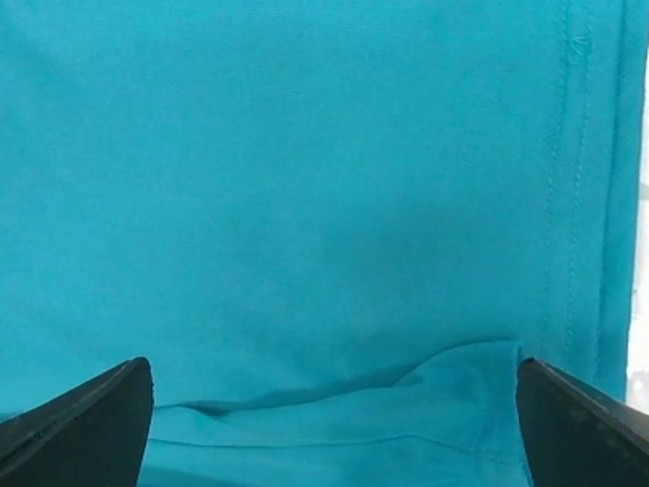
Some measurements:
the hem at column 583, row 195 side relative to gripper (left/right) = right
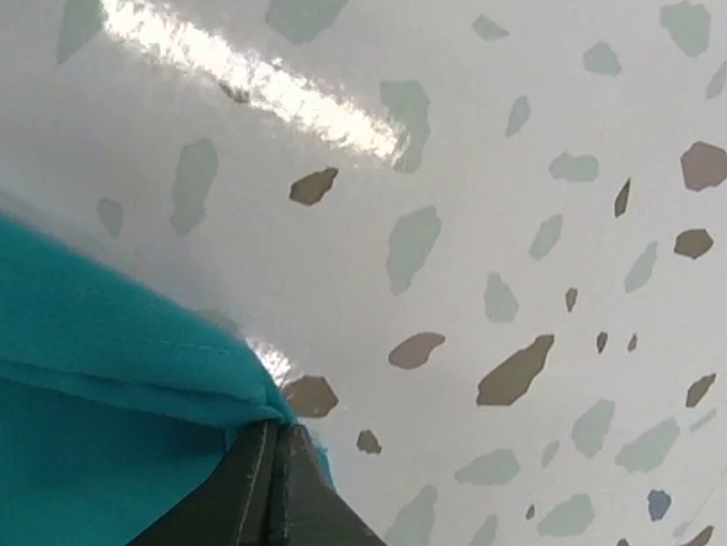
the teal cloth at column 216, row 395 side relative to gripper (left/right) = left
